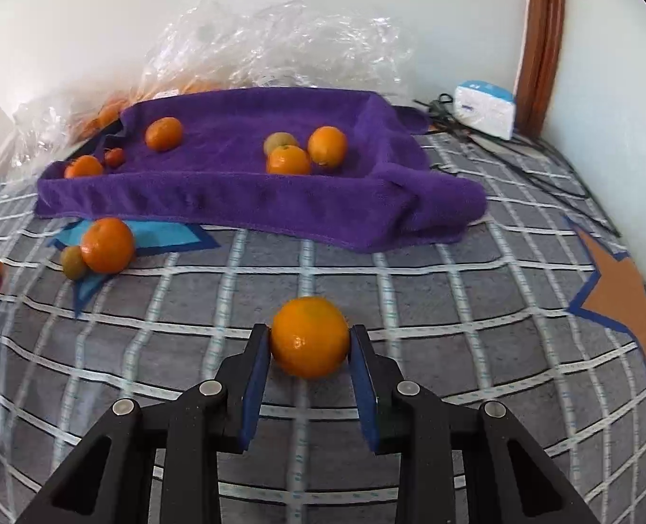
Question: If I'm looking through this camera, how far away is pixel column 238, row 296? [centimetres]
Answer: 15.0 cm.

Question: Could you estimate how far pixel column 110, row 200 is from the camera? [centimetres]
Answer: 18.0 cm.

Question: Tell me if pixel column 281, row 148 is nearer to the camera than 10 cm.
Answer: No.

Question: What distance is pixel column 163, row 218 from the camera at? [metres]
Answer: 0.186 m.

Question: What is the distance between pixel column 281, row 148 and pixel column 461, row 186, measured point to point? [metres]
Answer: 0.121 m.

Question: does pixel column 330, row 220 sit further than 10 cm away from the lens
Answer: Yes.

